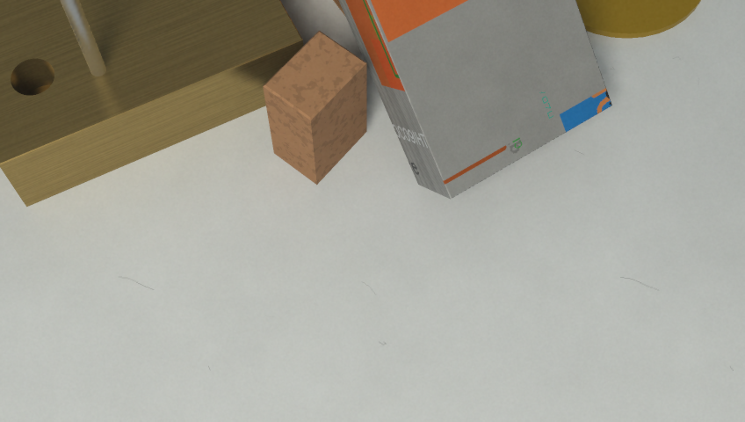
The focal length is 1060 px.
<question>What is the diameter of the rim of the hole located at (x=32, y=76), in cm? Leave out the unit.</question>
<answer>1.9</answer>
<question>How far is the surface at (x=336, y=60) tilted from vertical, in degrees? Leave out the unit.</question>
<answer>90</answer>
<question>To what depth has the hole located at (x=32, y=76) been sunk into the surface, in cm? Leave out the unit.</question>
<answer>2.2</answer>
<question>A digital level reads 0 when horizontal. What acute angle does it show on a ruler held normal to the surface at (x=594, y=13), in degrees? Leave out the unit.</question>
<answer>90</answer>
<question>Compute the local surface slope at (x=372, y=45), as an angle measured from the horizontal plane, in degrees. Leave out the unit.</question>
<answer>90</answer>
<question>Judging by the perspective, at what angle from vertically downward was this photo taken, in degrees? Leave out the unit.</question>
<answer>26</answer>
